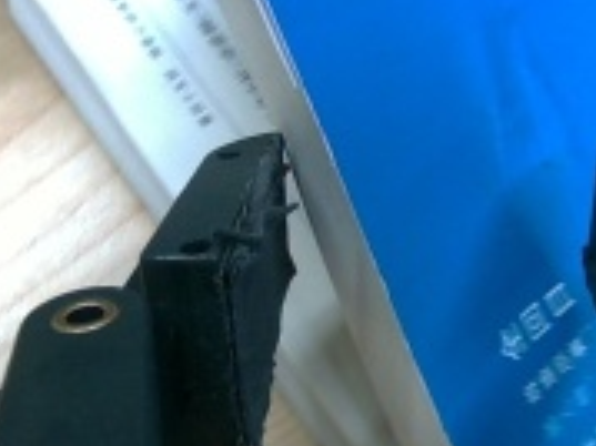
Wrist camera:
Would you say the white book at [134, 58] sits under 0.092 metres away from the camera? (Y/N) N
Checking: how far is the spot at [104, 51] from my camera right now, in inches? 6.2 inches from the camera.
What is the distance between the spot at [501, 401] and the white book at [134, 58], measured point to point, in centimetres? Approximately 10.4 centimetres.
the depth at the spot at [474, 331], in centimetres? About 10.3 centimetres from the camera.
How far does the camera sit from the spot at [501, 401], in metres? It's roughly 0.100 metres from the lens.
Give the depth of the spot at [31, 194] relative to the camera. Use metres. It's roughly 0.151 metres from the lens.
